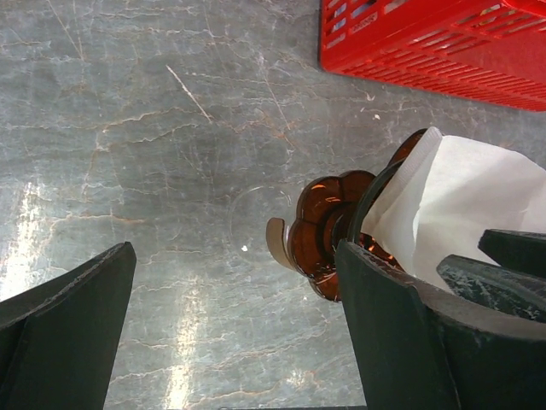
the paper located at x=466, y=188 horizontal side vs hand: Right.
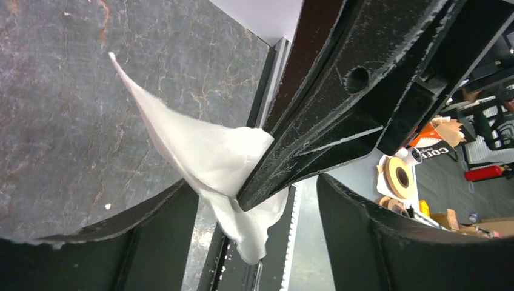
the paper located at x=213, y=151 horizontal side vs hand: Left.
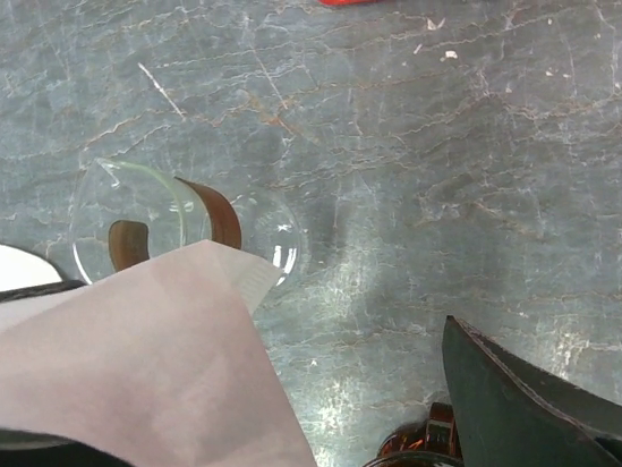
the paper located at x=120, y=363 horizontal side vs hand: Left.
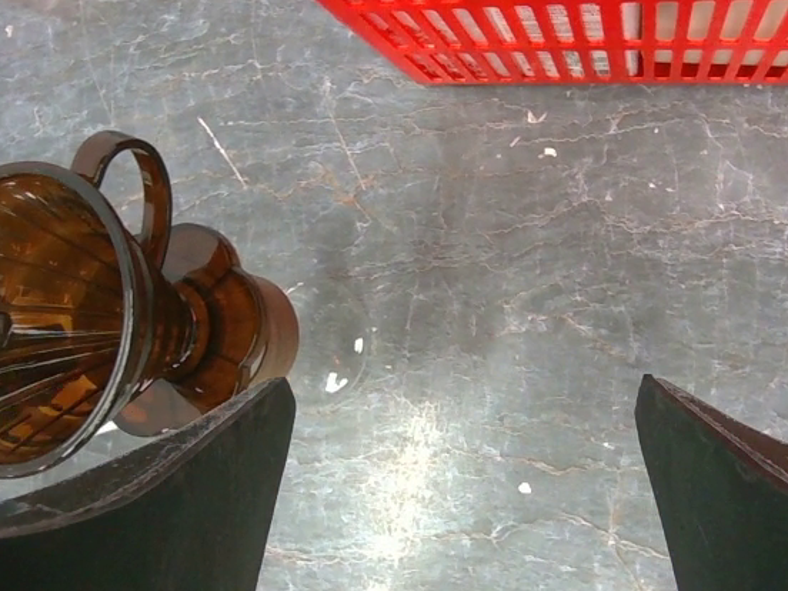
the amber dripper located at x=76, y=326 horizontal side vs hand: Left.
